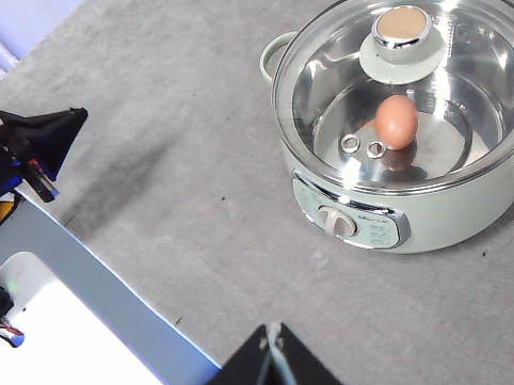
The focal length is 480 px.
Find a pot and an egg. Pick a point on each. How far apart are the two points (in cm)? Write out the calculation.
Pot: pixel (471, 61), depth ≈ 46.3 cm
Egg: pixel (396, 122), depth ≈ 44.7 cm
Difference in the image plane ≈ 9.8 cm
Depth difference = 46.3 - 44.7 = 1.6 cm
Total distance = sqrt(difference in the image plane^2 + depth difference^2) = sqrt(9.8^2 + 1.6^2) = 9.9 cm
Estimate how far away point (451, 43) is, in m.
0.464
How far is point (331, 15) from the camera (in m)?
0.477
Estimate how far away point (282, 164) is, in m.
0.591
